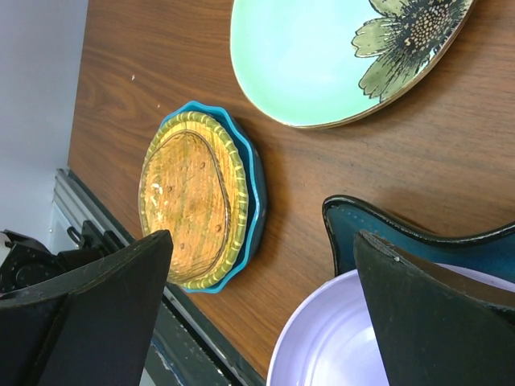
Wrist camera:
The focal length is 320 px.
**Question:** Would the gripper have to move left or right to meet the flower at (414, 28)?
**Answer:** right

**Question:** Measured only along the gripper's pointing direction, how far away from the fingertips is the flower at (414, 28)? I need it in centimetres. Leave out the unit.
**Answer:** 12.4

